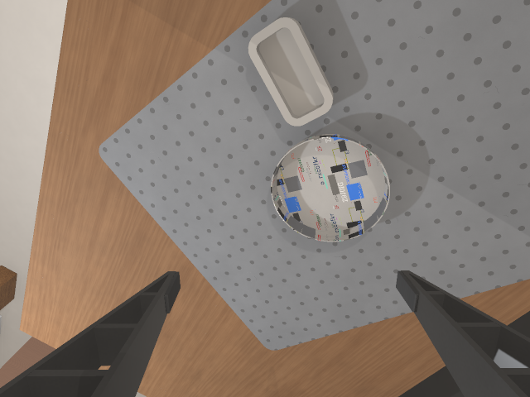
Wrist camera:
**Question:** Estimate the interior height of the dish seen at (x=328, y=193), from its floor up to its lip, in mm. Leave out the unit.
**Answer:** 19

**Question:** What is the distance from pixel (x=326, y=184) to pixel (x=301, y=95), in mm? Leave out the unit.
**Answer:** 109

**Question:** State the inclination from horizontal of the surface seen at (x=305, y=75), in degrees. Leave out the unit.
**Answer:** 0

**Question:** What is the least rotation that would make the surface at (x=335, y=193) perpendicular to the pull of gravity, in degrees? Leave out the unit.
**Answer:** 0

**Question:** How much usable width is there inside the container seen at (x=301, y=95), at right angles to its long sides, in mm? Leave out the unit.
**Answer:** 38

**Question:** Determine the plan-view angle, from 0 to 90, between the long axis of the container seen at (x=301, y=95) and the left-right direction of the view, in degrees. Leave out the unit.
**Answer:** 59

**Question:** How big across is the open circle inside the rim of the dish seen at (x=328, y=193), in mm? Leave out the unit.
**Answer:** 131

